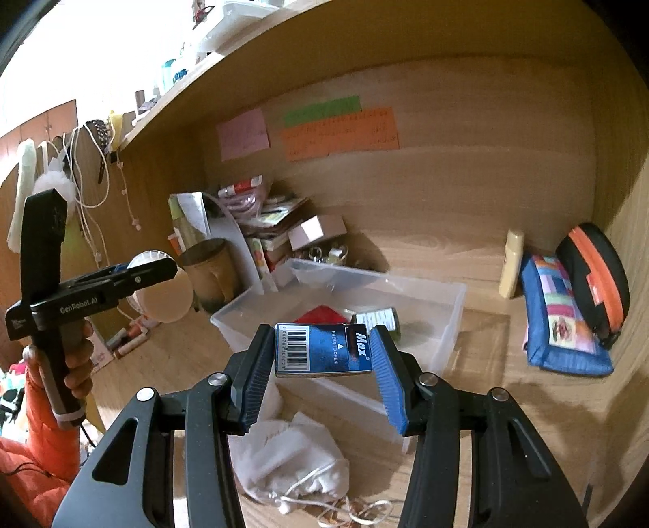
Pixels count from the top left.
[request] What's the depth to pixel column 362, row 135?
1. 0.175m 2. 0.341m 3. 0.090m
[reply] 2. 0.341m
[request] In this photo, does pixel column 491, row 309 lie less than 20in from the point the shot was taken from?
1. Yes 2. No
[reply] 1. Yes
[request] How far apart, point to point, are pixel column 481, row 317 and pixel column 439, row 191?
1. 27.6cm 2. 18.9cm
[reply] 2. 18.9cm
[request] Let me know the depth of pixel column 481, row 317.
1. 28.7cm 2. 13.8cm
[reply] 1. 28.7cm
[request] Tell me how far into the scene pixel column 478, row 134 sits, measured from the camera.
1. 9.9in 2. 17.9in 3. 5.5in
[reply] 1. 9.9in
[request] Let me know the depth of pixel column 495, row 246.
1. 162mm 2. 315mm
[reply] 2. 315mm
